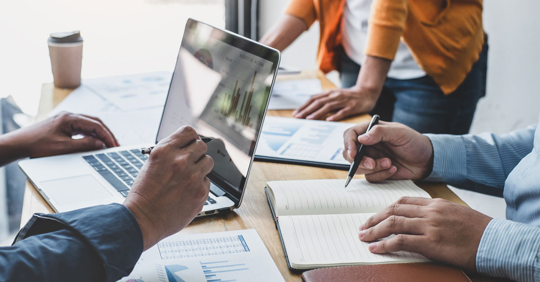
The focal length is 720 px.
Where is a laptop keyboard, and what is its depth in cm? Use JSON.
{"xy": [121, 168], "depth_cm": 105.2}
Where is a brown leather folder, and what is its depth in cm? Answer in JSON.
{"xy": [388, 274], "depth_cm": 81.9}
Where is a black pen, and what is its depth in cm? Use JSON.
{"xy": [360, 153], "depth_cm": 102.9}
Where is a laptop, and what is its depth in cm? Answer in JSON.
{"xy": [194, 101], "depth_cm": 105.6}
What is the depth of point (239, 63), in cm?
97.9
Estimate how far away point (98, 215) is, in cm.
80.0
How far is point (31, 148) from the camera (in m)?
1.106
